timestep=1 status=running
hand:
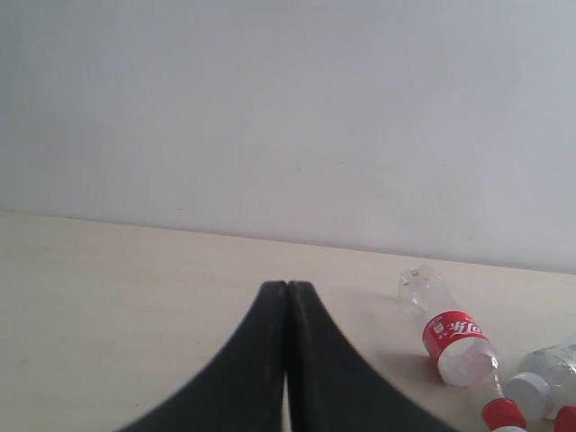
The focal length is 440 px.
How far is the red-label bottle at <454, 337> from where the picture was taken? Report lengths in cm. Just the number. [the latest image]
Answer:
44.7
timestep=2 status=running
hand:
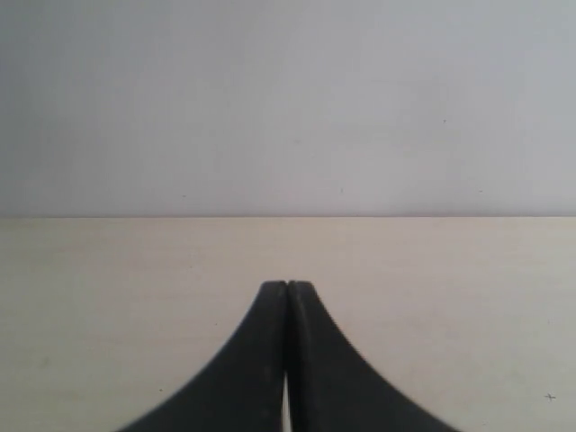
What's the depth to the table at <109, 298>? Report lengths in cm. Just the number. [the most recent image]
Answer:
48.8
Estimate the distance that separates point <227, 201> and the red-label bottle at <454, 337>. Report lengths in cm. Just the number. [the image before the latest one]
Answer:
37.7
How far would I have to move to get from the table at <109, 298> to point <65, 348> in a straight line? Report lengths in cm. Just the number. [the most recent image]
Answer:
8.0
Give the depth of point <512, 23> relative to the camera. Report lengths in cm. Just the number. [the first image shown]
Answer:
64.1
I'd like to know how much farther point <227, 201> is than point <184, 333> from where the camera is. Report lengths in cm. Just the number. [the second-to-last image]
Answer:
21.7
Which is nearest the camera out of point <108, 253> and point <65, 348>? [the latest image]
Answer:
point <65, 348>
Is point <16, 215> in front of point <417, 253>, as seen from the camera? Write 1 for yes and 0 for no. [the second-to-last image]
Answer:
1
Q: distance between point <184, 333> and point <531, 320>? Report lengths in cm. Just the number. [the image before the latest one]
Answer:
47.7
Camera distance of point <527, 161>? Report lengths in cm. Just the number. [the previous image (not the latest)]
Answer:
72.5
